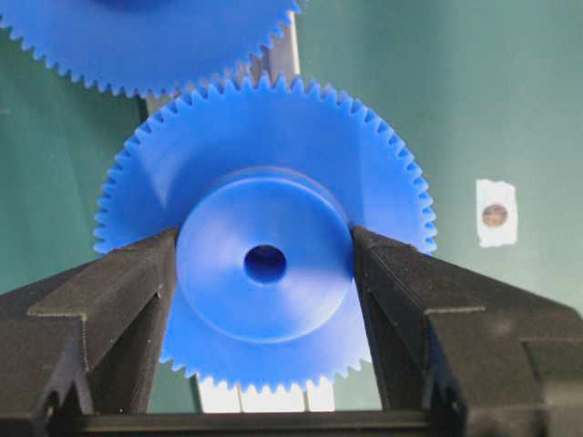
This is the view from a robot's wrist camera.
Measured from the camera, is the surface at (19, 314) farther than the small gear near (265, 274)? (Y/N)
N

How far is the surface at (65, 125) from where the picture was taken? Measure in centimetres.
25.9 centimetres

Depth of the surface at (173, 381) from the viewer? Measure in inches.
11.7 inches

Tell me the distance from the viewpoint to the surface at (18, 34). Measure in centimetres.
19.9 centimetres

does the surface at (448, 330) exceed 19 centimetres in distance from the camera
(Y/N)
N

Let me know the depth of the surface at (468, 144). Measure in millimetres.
257 millimetres

